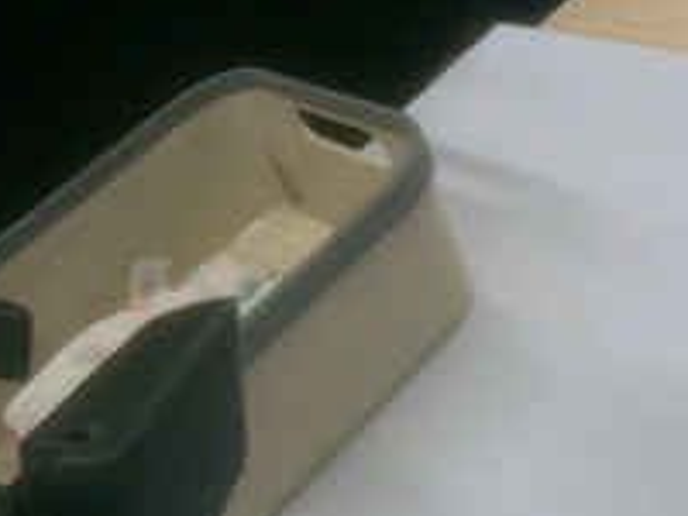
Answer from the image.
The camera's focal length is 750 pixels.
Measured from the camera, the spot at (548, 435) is 0.278 meters away.
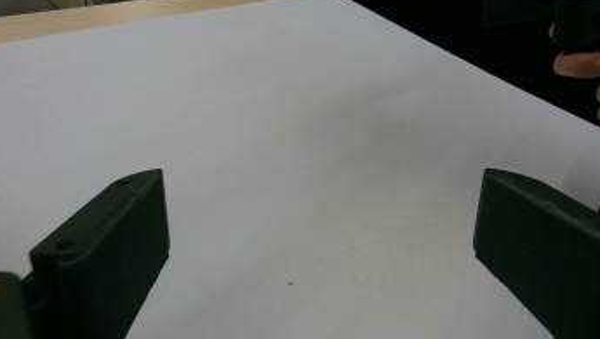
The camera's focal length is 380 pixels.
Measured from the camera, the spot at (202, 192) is 0.283 meters away.
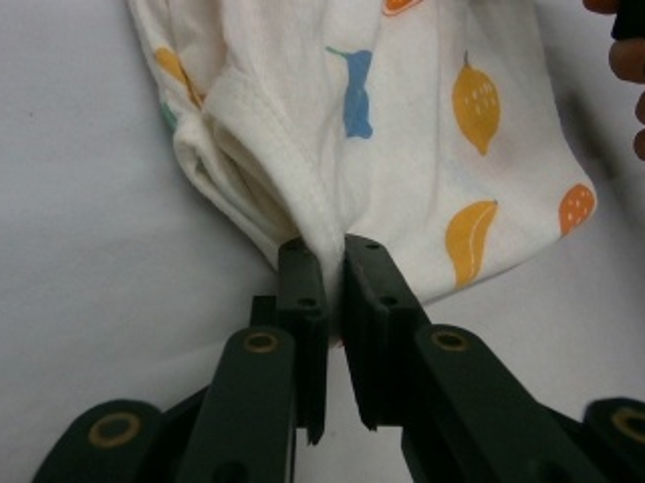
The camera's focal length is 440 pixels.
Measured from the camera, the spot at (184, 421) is 0.062 meters away.
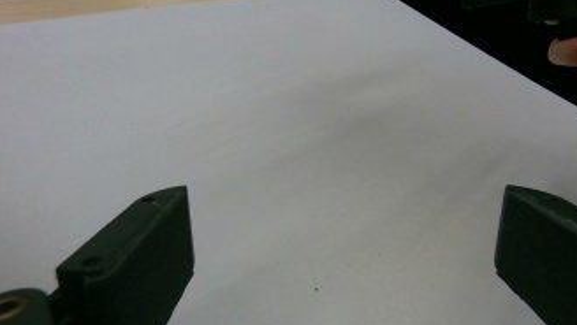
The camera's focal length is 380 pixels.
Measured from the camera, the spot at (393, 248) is 0.271 meters away.
